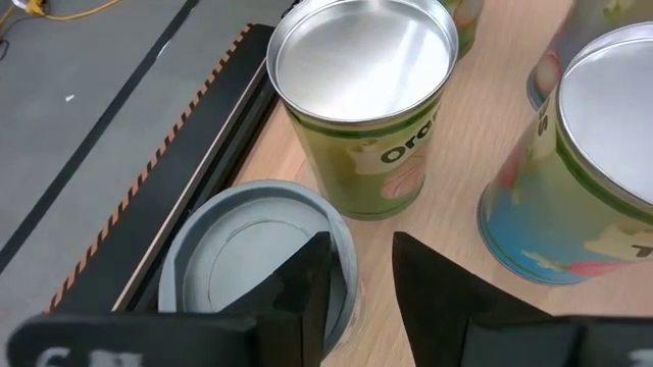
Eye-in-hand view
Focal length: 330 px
(1) Within 0.02 m, is the end effector aimed at the green can located at column 363, row 102?
Solution: no
(2) side-to-side offset of the short can located at column 261, row 254 from fingertips
(Unit: m)
Solution: left: 0.033 m
(3) Would the hand remain short of the green can located at column 363, row 102 following a 0.03 m forward move along its axis?
Solution: no
(4) Where is the short can located at column 261, row 254 vertically relative to where my hand is pointing, in the wrist camera image, in m?
Solution: down: 0.005 m
